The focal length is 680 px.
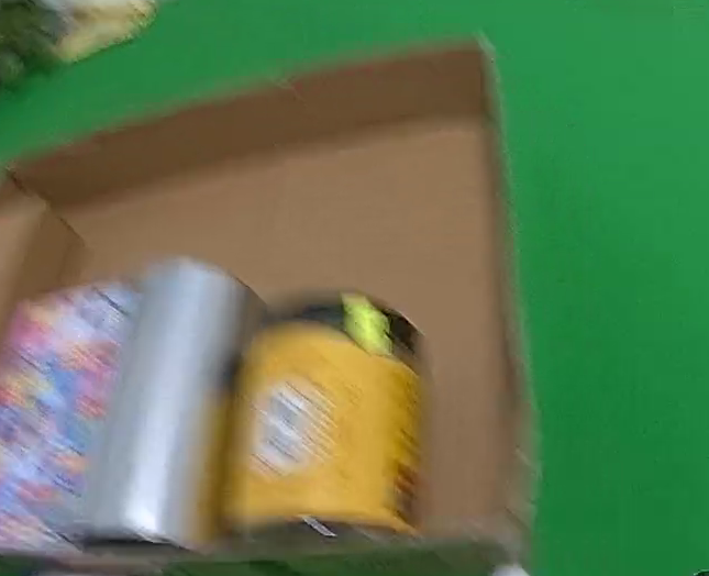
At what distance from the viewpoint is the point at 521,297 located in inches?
16.57

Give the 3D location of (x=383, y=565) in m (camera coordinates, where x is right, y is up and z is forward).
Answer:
(0.013, -0.134, 0.307)

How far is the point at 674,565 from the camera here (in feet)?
0.918

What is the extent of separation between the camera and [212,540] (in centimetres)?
31.7

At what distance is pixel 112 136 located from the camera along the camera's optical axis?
22.60 inches

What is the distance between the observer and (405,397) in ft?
1.104

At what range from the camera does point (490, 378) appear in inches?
15.47

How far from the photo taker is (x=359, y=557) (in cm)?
29.9

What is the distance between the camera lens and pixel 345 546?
292 millimetres

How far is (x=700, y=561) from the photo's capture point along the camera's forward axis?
0.906 feet
